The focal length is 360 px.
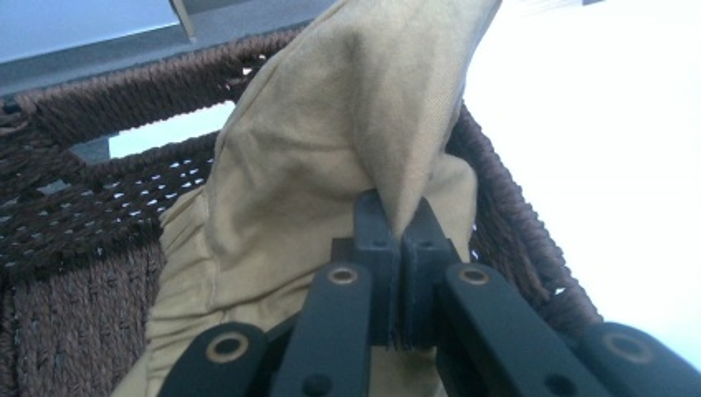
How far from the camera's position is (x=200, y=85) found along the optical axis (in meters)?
0.17

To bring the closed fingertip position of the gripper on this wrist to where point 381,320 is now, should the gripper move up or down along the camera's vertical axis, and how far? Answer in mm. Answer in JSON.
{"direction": "down", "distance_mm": 20}

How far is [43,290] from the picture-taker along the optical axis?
0.715ft

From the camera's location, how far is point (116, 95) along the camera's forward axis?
152mm

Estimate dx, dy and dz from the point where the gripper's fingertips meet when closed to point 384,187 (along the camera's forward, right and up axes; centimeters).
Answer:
(-1.5, 0.0, 1.0)

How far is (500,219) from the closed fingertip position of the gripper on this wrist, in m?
0.06

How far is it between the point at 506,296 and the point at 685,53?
1.482ft

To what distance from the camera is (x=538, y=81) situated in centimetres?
33.2

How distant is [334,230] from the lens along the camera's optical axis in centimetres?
12.8

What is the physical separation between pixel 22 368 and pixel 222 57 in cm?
20.4

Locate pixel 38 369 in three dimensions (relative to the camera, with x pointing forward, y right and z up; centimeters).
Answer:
(19.8, -17.3, -9.5)

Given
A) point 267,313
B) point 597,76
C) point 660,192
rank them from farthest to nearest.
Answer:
point 597,76 > point 660,192 > point 267,313

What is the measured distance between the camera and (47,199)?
186 mm

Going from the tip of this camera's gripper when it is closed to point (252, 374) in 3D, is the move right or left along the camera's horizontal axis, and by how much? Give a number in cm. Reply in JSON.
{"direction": "left", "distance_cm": 2.4}

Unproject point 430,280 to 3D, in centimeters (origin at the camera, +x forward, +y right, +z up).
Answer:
(8.0, 1.8, -1.8)

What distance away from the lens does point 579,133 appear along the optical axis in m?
0.30

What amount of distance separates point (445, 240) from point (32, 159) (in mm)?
188

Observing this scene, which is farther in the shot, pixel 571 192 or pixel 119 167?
pixel 571 192

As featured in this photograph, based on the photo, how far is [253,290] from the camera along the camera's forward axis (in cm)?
14.0

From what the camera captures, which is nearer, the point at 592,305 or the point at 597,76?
the point at 592,305

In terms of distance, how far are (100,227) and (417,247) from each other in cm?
21.9

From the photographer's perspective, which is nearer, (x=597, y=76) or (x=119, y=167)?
(x=119, y=167)

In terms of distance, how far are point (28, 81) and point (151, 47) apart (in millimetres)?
393

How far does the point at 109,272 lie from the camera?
22.6 cm

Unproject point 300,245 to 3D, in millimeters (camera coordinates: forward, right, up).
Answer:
(136, -19, -18)

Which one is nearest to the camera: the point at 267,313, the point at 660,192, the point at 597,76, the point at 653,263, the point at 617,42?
the point at 267,313

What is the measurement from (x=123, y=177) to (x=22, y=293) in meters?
0.10
